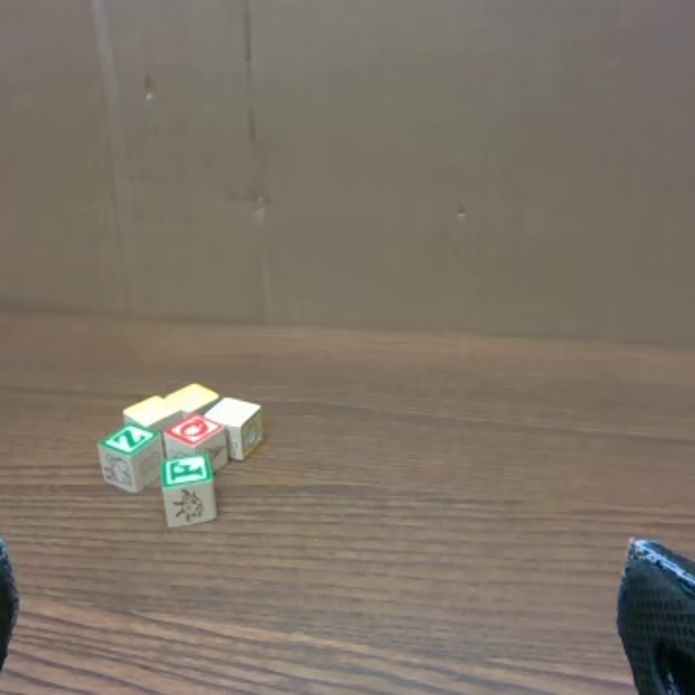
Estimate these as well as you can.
The white block @ (238, 414), left of the hand or right of it?
Left, no doubt.
would 20 inches of forward travel leave the gripper short of the white block @ (238, 414)
Write 1 for yes and 0 for no.
0
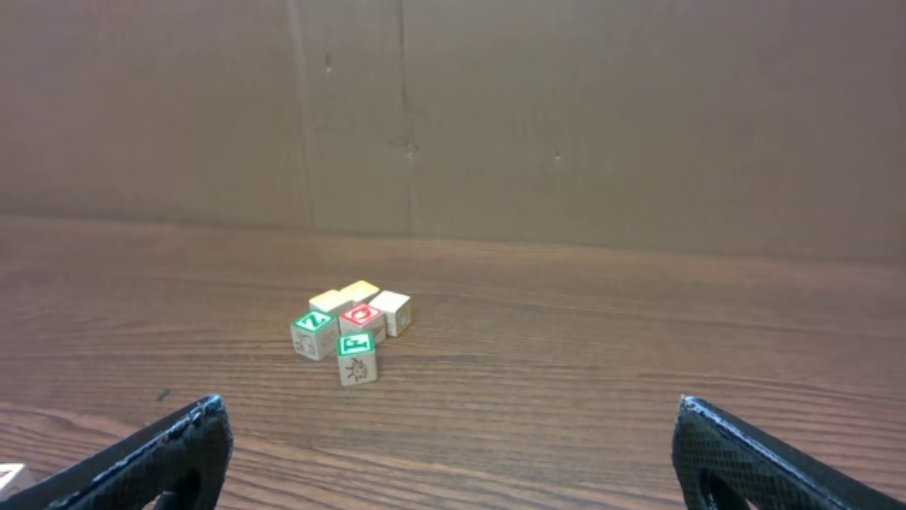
The white block @ (394, 303), left of the hand or right of it?
Left, no doubt.
would 5.2 inches of forward travel leave the gripper short of the white block @ (394, 303)
Write 1 for yes and 0 for no.
1
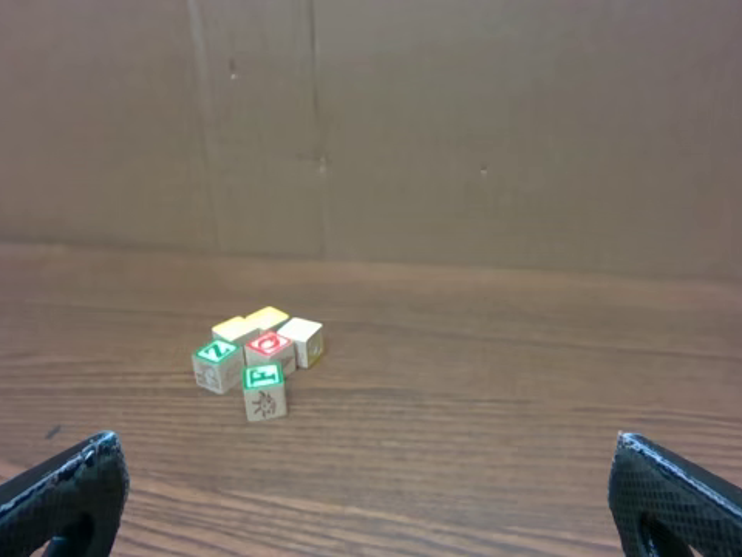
The green-faced end block @ (262, 376), left of the hand or right of it?
Left, no doubt.
would 5.6 inches of forward travel leave the gripper short of the green-faced end block @ (262, 376)
Write 1 for yes and 0 for no.
1
